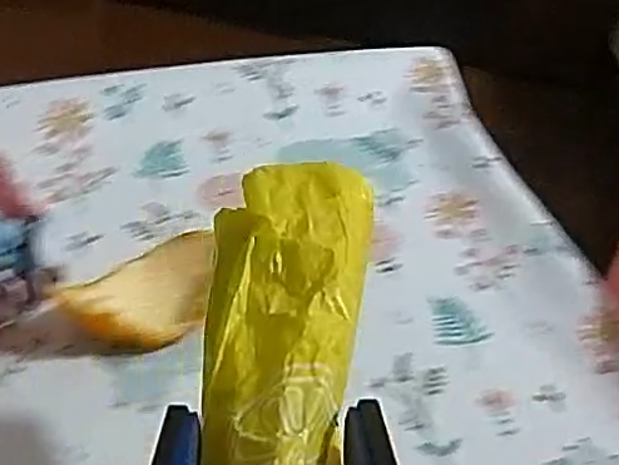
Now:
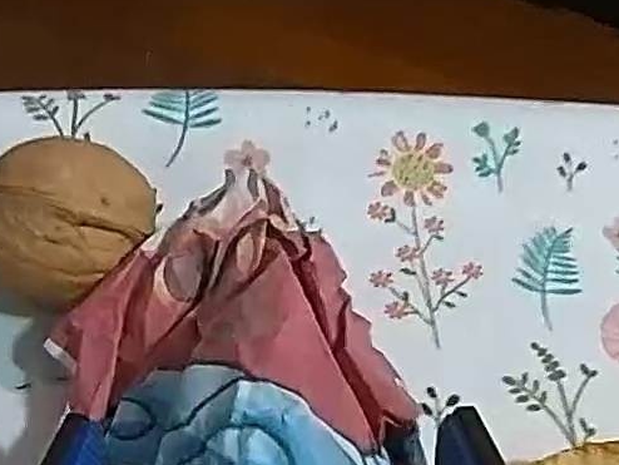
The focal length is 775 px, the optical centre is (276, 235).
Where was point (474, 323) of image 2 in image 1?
[108, 199]
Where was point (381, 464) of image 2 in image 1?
[13, 224]
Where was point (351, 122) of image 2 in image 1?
[26, 99]
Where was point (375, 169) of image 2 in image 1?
[42, 124]
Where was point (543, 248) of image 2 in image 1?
[157, 153]
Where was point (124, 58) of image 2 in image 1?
out of view
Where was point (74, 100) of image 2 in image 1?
out of view
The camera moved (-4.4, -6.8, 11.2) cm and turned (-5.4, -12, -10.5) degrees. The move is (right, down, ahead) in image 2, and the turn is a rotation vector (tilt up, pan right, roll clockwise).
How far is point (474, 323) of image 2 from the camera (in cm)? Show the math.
In image 1: (108, 199)
Lens distortion: small
Without the rotation = (108, 199) rotated by (5.4, 12, 10.5) degrees = (287, 112)
Shift in y = 112 - 323 = -211 px
Pixels from centre = 112 - 235 = -123 px
Depth = (focal length * move down - pixels from centre * move ahead) / shift = (775 * (-6.8) - (-123) * 11.2) / (-211) = (-5270 - (-1377.6)) / (-211) = -3892.4 / (-211) = 18.4 cm
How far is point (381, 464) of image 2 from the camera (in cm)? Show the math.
In image 1: (13, 224)
Lens distortion: too large to triangulate
Depth ~ 11.7 cm
